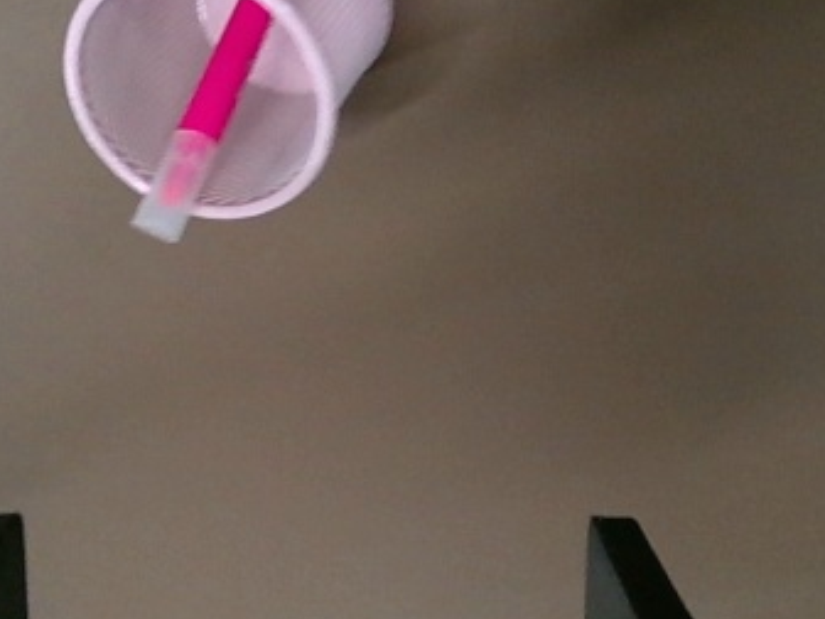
What is the two-direction offset between the gripper axis and the pink marker in centimeters?

4.5 cm to the left, 5.9 cm up

How far in front of the tool tip does the pink marker sit along the gripper's pointing direction, ignoring sideways offset in centimeters?

14.2 cm

